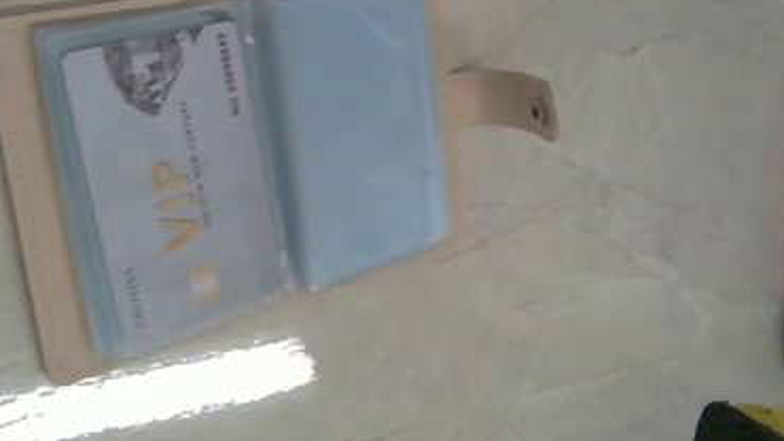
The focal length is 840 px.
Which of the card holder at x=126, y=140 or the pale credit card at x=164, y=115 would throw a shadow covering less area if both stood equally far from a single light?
the pale credit card
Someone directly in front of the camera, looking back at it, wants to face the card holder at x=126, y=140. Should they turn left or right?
right
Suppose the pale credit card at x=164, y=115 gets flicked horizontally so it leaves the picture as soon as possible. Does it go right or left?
left
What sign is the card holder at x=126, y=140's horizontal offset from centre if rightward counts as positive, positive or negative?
negative
